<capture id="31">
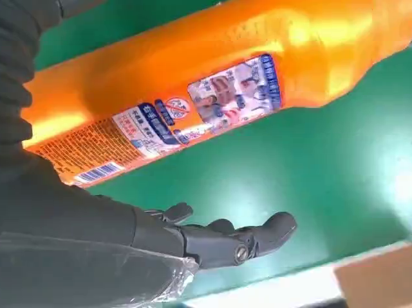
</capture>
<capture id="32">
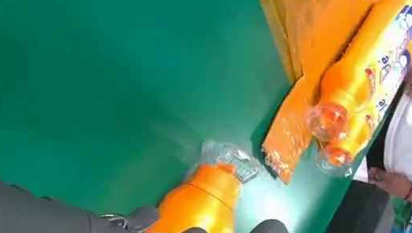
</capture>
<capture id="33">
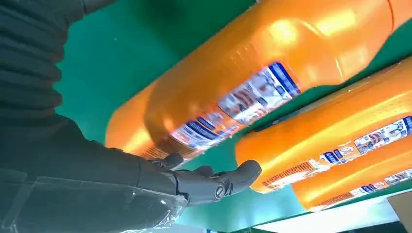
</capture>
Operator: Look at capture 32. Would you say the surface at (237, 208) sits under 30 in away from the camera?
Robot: Yes
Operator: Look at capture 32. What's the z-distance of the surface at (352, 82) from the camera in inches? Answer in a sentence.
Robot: I'd say 19.5 in.
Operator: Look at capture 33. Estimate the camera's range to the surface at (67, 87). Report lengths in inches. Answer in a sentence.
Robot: The camera is 9.1 in from the surface at (67, 87).
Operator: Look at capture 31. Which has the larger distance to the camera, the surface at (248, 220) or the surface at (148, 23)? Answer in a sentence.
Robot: The surface at (248, 220) is further away.
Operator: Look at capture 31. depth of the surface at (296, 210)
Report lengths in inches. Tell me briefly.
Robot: Somewhere near 16.9 in.
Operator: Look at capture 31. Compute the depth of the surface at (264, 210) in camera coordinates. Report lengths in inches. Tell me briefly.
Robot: Maybe 16.5 in.
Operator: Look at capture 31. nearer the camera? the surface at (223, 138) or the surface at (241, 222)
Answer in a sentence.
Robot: The surface at (223, 138) is nearer the lens.
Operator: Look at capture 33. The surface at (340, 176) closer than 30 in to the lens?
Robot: Yes
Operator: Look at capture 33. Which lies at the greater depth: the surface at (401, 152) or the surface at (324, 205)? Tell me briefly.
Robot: The surface at (324, 205), by depth.
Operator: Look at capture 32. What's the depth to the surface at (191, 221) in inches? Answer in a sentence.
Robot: The camera is 12.5 in from the surface at (191, 221).
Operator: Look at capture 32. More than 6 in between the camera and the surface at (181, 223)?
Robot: Yes
